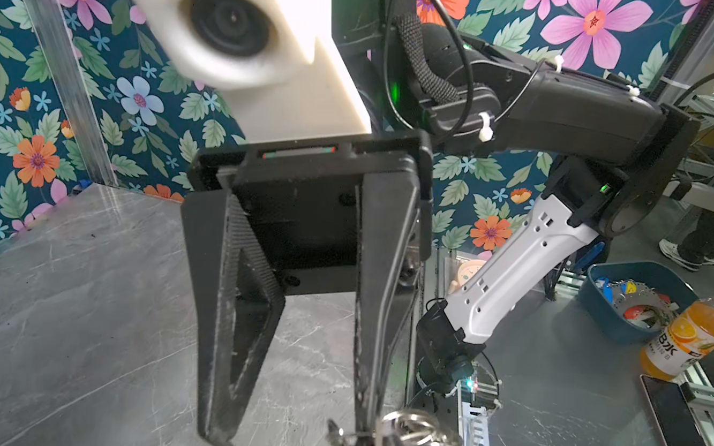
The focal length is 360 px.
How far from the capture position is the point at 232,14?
96mm

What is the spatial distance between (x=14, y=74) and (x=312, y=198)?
786 mm

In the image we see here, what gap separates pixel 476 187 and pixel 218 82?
25.97 inches

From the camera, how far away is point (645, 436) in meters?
0.526

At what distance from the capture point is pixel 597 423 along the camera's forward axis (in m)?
0.533

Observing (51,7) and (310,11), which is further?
(51,7)

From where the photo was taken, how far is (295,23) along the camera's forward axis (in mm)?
99

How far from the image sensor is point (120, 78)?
0.733m

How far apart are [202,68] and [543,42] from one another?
0.592 m

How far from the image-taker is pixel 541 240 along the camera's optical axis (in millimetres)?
397

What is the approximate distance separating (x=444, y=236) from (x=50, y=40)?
31.66 inches

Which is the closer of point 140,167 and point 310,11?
point 310,11

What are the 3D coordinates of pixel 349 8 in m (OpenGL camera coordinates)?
(-0.003, 0.096, -0.182)

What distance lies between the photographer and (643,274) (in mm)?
746

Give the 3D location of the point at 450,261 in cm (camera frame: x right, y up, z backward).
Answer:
(20.8, -8.3, -77.7)

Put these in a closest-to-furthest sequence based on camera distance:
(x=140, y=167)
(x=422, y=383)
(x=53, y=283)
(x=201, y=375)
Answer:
(x=201, y=375) → (x=422, y=383) → (x=53, y=283) → (x=140, y=167)

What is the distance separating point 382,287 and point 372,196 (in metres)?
0.032

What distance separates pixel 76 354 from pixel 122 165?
0.452 meters

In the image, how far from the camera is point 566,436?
1.684ft

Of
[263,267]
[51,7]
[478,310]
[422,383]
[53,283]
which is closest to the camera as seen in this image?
[263,267]

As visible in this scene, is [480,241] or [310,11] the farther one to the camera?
[480,241]

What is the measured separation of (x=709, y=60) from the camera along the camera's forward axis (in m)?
0.489

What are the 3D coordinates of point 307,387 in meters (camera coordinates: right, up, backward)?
(-0.073, -0.233, -0.529)
